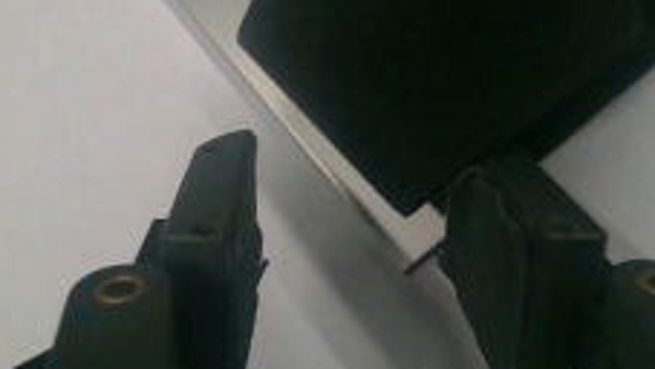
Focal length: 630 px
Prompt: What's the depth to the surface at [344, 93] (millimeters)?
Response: The depth of the surface at [344, 93] is 105 mm.

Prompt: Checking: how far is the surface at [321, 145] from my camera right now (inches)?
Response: The surface at [321, 145] lies at roughly 4.9 in from the camera.

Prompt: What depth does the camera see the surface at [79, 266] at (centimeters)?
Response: In camera coordinates, the surface at [79, 266] has a depth of 13.4 cm.

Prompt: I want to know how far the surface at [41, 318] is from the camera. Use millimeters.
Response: Along the camera's viewing axis, the surface at [41, 318] is 132 mm out.

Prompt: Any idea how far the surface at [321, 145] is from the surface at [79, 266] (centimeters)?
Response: The actual distance between the surface at [321, 145] and the surface at [79, 266] is close to 5.9 cm.

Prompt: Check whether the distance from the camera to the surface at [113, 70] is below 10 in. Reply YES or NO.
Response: YES

